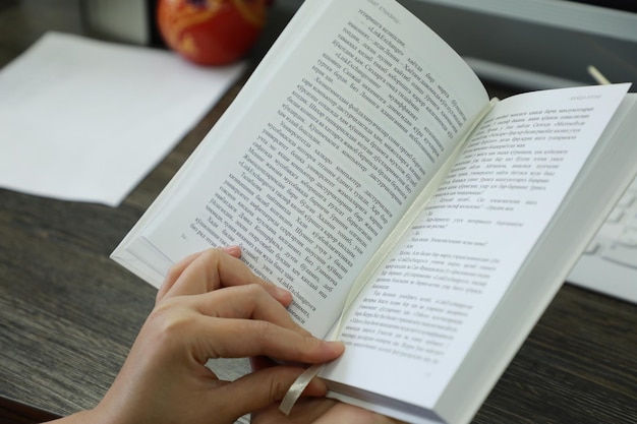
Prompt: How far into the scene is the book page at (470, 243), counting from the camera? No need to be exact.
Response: 0.55 metres

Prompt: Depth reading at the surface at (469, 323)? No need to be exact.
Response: 0.52 metres

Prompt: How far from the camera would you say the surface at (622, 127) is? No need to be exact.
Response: 0.56 metres

